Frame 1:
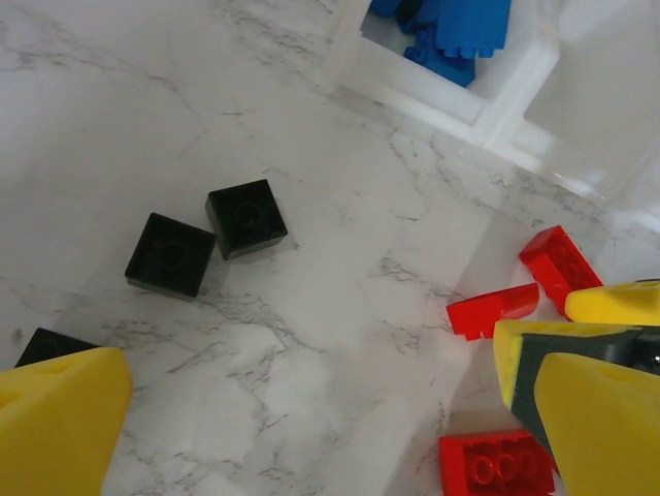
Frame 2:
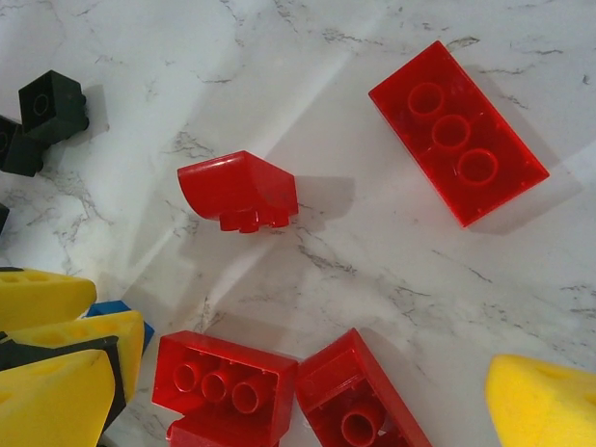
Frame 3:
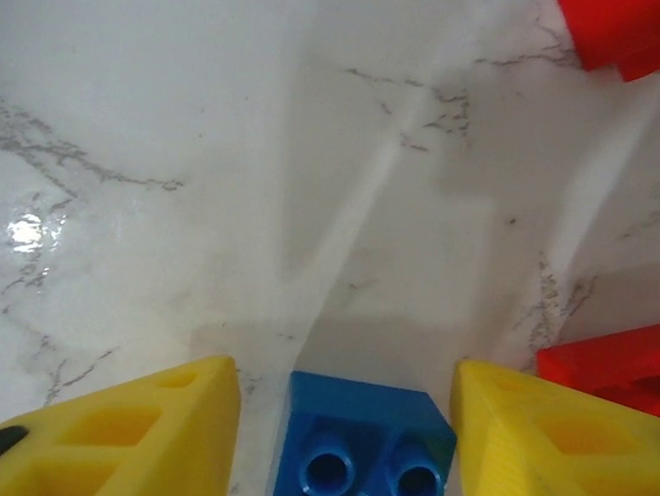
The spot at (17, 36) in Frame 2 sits 27.8 cm from the camera.
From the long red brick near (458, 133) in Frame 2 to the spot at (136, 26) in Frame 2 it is 20.5 cm.
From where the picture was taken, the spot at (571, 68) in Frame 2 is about 14.3 cm away.
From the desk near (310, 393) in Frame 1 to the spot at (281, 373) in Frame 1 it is 1.9 cm.
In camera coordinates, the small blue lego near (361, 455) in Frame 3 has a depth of 8.5 cm.
